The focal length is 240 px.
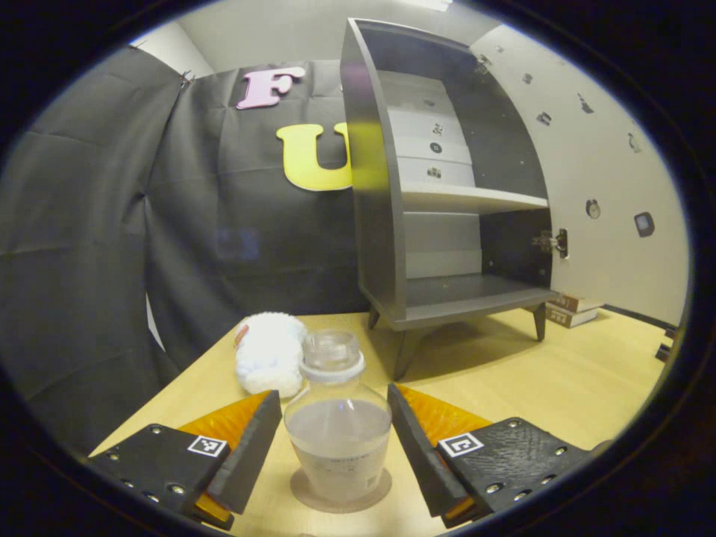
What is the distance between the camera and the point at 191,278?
0.781 metres

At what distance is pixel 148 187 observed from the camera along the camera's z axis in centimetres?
67.8

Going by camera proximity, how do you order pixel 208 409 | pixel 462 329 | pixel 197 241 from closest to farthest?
pixel 208 409 < pixel 462 329 < pixel 197 241

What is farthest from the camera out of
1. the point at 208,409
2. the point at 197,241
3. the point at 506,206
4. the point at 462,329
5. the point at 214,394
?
the point at 197,241

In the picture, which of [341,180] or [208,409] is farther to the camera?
[341,180]

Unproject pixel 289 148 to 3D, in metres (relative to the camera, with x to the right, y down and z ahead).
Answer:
(-0.269, -0.572, 0.843)

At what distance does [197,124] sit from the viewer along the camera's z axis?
72.3 cm

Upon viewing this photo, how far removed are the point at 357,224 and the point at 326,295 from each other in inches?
14.60

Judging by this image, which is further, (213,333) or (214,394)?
(213,333)

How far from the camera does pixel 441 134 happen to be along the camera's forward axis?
72.2 centimetres

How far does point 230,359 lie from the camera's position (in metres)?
0.519

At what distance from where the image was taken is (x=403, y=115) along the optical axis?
2.291ft

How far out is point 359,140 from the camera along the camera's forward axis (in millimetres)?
530

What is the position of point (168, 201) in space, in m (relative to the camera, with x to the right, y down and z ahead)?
(-0.773, -0.325, 0.721)

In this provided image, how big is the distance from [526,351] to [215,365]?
31.48 inches

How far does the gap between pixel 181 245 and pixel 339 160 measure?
2.489 feet

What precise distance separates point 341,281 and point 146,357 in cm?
89.9

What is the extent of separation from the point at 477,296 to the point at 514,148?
51.3 centimetres

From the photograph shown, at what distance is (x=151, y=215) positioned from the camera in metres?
0.700

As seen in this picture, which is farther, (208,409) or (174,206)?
(174,206)

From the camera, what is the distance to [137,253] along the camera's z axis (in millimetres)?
638

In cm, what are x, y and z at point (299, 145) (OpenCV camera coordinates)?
(-23.0, -58.3, 84.9)

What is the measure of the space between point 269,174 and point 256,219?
0.219m
